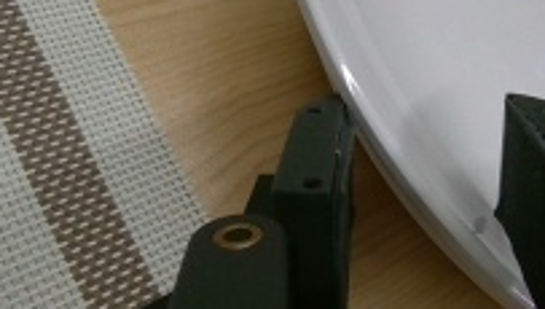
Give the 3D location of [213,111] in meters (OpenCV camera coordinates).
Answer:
(-0.012, -0.010, 0.133)

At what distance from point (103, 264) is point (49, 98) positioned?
0.035m

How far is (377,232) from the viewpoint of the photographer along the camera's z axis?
0.135m

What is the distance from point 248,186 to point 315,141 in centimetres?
4.5

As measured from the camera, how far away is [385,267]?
0.433 feet

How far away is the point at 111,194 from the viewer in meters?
0.119

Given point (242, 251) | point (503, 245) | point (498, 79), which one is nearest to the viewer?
point (242, 251)

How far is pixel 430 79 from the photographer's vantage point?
0.441ft

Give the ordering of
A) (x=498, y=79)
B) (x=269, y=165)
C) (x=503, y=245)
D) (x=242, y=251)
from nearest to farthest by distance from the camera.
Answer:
1. (x=242, y=251)
2. (x=503, y=245)
3. (x=269, y=165)
4. (x=498, y=79)

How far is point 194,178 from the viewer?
125 millimetres

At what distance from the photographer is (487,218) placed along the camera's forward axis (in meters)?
0.103

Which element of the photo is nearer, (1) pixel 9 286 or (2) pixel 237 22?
(1) pixel 9 286

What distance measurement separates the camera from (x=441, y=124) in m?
0.126

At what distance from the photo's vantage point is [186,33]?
0.138m

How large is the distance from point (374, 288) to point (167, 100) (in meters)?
0.061

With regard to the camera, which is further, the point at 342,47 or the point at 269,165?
the point at 269,165

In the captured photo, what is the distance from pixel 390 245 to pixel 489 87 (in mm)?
52

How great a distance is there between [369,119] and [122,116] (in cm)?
5.4

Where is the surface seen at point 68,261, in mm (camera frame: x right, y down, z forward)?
(-35, 19, 112)

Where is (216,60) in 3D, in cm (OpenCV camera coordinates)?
(-1.2, -2.2, 13.8)

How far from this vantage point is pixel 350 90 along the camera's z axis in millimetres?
98

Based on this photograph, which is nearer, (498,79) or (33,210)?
(33,210)
